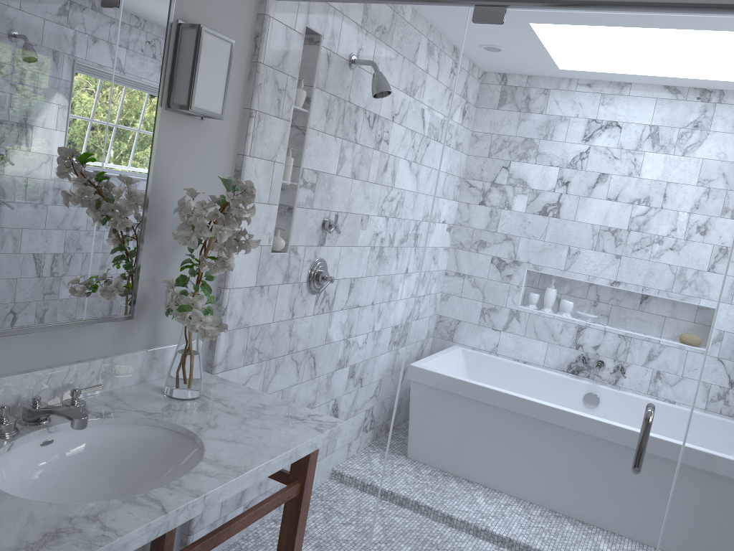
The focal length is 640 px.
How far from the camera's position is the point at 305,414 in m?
2.04

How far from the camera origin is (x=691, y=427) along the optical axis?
16.7 feet

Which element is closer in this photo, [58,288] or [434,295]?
[58,288]

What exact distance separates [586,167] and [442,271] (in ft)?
5.72

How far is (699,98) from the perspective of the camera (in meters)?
6.17

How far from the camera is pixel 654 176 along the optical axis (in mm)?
6028

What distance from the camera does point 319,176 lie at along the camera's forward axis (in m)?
5.57

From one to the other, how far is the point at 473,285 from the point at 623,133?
83.6 inches

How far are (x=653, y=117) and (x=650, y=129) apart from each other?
0.14m

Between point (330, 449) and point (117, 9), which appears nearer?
point (117, 9)

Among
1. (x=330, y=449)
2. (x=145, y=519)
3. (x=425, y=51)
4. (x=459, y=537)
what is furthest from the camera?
(x=425, y=51)

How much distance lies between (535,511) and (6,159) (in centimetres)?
410

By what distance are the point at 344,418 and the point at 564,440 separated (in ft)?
5.52

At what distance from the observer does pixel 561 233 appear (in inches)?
238

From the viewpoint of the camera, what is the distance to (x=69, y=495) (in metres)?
1.59

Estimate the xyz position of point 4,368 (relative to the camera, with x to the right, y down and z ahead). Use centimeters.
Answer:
(-93, 24, 163)

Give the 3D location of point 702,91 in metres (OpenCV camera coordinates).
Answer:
(3.26, -1.79, 6.19)

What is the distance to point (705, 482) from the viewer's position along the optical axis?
438 centimetres

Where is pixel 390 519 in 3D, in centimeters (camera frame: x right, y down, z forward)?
(16, 170, 442)

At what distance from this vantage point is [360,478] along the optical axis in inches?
189

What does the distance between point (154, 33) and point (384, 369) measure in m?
4.03

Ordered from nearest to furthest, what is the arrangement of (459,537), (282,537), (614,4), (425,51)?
(614,4) < (282,537) < (459,537) < (425,51)

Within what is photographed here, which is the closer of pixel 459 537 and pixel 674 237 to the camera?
pixel 459 537
